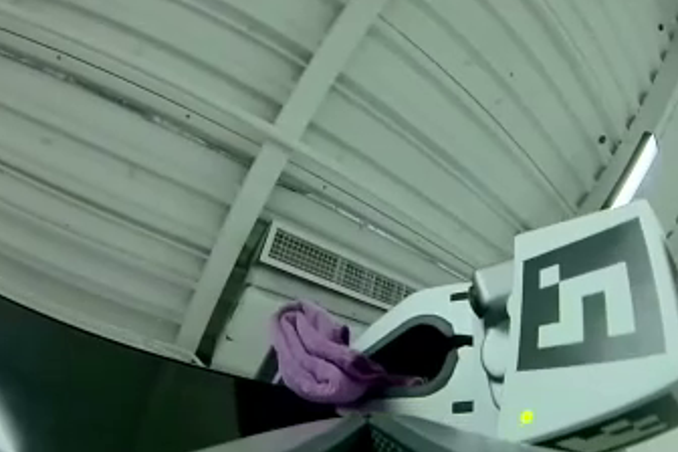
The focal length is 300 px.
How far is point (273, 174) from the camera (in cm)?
102.0
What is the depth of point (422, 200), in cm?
148.9
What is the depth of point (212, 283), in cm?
115.6
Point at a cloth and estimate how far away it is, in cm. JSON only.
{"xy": [313, 350], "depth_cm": 16.4}
